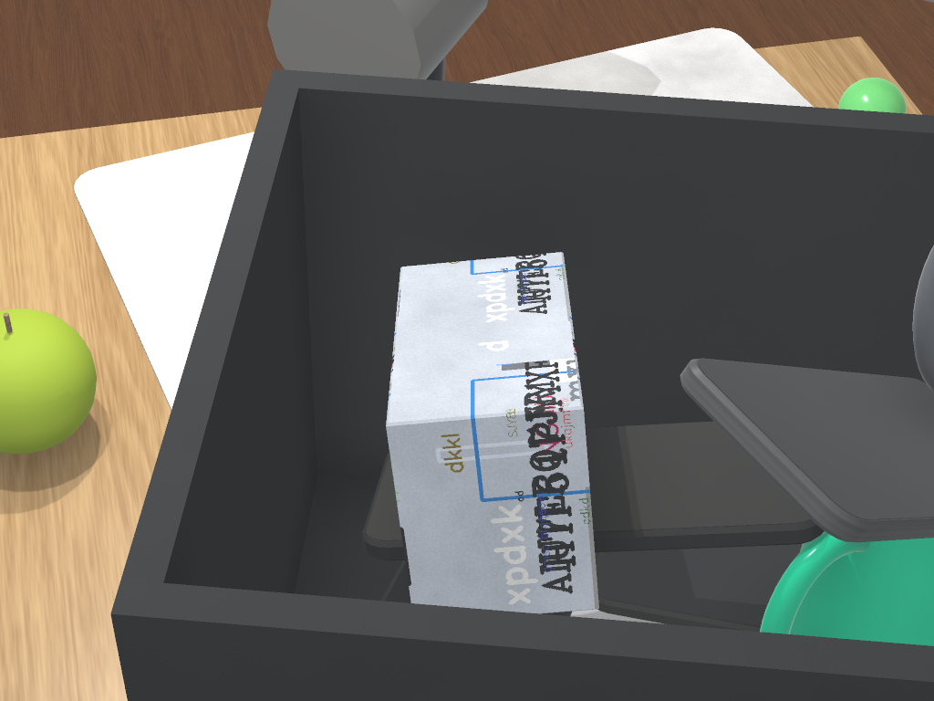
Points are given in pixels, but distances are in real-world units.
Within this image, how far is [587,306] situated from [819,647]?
0.873 ft

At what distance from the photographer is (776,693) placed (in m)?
0.424

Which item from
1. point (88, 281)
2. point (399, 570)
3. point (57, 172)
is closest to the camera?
point (399, 570)

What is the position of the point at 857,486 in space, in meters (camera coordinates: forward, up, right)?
(0.457, -0.039, 0.112)

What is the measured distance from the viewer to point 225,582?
527 mm

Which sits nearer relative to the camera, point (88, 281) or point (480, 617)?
point (480, 617)

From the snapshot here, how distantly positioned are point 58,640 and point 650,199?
1.025 feet

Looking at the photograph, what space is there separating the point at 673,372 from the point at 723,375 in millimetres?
213

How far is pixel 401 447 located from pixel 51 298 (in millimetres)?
395

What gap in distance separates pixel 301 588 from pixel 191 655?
0.272 metres

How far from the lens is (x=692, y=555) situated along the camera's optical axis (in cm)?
66.8

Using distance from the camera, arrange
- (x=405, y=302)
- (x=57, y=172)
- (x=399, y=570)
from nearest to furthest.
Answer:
(x=405, y=302) < (x=399, y=570) < (x=57, y=172)

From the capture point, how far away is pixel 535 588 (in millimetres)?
532

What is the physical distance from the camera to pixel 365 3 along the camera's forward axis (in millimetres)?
760

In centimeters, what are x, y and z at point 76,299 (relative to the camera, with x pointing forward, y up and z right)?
(84.4, 2.7, -20.6)

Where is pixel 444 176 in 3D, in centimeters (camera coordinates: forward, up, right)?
(62.7, 6.8, -0.9)

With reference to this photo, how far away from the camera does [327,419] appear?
2.378ft

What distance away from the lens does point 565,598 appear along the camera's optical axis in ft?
1.751

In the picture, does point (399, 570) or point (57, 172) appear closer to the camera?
point (399, 570)

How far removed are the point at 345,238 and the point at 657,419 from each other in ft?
0.537

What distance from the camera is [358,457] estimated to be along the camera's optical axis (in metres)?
0.741

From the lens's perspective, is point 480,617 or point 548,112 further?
point 548,112

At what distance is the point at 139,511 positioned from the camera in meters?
0.739
